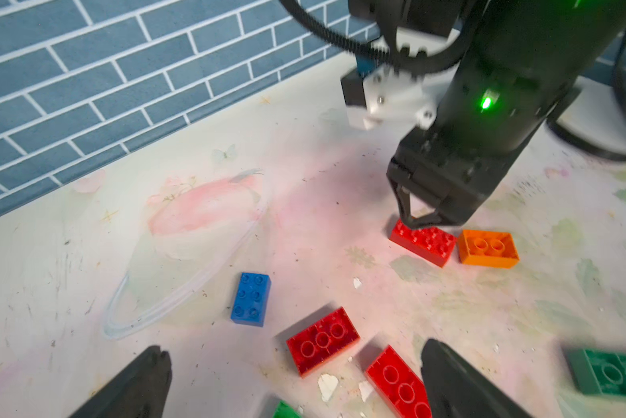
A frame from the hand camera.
**If I put my fingers on the right side of the red brick at [422, 240], from the camera's view, are they between the red brick at [422, 240] and the blue brick at [251, 298]?**
no

**Which horizontal direction in the camera image points from the red brick at [422, 240] toward the blue brick at [251, 298]: right or left?**
left

